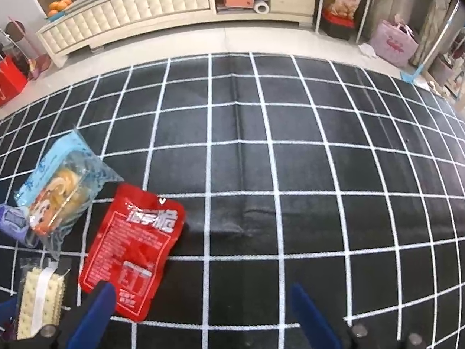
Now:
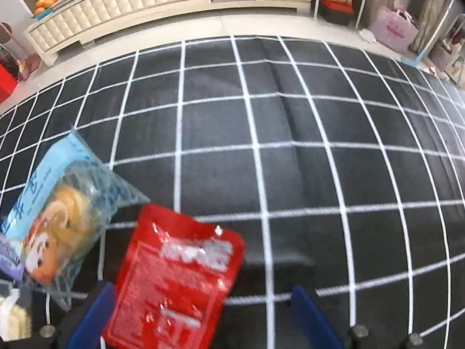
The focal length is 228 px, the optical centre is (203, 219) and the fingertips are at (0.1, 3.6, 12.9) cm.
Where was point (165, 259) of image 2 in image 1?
[130, 223]
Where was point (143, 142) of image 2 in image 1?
[127, 140]
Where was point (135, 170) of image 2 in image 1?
[118, 160]
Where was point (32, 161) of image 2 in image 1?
[40, 153]
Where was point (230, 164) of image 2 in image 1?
[188, 157]
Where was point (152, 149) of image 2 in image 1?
[133, 145]
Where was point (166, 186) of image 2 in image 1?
[139, 172]
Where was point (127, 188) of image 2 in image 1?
[109, 171]
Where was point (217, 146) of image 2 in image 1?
[181, 144]
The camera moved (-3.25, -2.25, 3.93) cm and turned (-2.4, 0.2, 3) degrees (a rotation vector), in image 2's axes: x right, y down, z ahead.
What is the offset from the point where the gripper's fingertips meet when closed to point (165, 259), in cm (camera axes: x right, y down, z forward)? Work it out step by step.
In image 1: (130, 223)
Lens distortion: small
Corrected for the turn = (130, 223) rotated by (2.4, -0.2, -3) degrees = (129, 217)
Shift in y = 217 - 259 = -42 px
Pixels from centre = 217 - 219 = -2 px
Depth = (focal length * move down - pixels from centre * move ahead) / shift = (228 * (-2.25) - (-2) * 3.93) / (-42) = (-513 - (-7.86)) / (-42) = -505.14 / (-42) = 12.0 cm
Right of the camera = (x - centre x) * depth / focal length = (165 - 203) * 12.0 / 228 = -2.0 cm
Down from the camera = (y - centre y) * depth / focal length = (259 - 219) * 12.0 / 228 = 2.1 cm
Offset = (right, down, depth) - fingertips = (-2.0, 2.1, 12.0) - (0.1, 3.6, 12.9) = (-2.1, -1.5, -0.9) cm
Would the fingertips close on that exact spot? maybe
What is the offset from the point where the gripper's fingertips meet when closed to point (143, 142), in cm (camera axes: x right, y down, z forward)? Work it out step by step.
In image 1: (127, 140)
Lens distortion: too large to triangulate
Depth by eye: about 15.2 cm
Right of the camera: about -4.3 cm
Down from the camera: about -5.4 cm
Offset = (right, down, depth) - fingertips = (-4.3, -5.4, 15.2) - (0.1, 3.6, 12.9) = (-4.4, -9.0, 2.3) cm
Would the fingertips close on that exact spot? no
